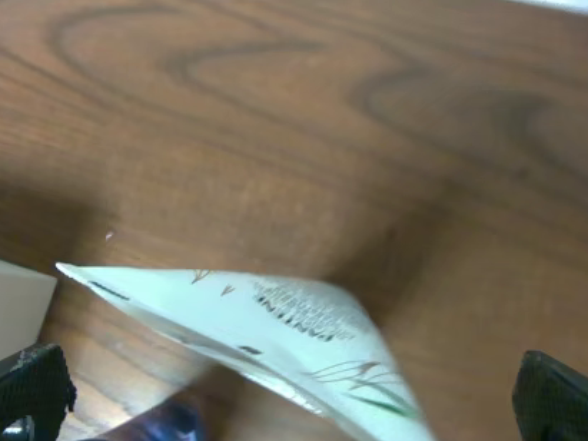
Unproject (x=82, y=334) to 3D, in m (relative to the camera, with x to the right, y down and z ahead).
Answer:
(-0.138, 0.074, 0.299)

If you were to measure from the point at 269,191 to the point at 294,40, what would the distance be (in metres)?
0.11

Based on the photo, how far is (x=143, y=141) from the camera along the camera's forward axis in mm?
320

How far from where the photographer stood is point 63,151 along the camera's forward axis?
12.89 inches

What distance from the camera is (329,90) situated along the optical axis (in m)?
0.31

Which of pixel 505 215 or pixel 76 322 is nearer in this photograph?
pixel 505 215

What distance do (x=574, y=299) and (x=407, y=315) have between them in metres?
0.09

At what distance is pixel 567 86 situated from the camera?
28.6 centimetres

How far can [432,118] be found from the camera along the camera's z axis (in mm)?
294

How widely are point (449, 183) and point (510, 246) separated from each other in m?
0.05

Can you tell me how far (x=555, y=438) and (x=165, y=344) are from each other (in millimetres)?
246

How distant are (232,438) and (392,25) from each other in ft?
0.93

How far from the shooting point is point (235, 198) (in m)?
0.30

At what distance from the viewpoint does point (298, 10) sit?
32.3cm

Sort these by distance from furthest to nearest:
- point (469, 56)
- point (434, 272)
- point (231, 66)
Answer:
point (231, 66) > point (469, 56) > point (434, 272)

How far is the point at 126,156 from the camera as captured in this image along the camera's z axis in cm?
32.0

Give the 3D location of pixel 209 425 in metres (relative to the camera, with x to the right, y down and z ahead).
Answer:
(-0.051, 0.123, 0.277)

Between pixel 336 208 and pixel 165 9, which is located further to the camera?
pixel 165 9

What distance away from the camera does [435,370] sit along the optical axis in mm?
265

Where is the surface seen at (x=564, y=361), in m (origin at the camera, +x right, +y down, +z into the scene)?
(0.148, 0.077, 0.257)

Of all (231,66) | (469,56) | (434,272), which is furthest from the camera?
(231,66)

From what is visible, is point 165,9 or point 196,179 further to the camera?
point 165,9

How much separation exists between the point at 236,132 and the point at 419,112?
0.12m
